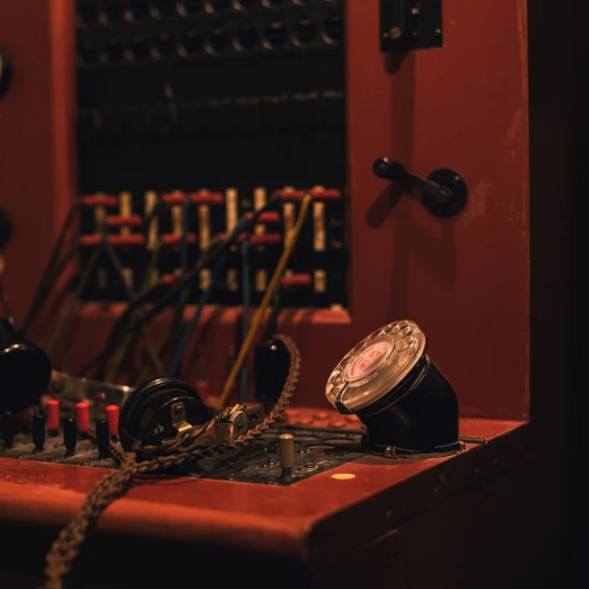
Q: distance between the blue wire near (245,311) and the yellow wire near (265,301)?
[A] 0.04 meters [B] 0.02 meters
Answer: [A]
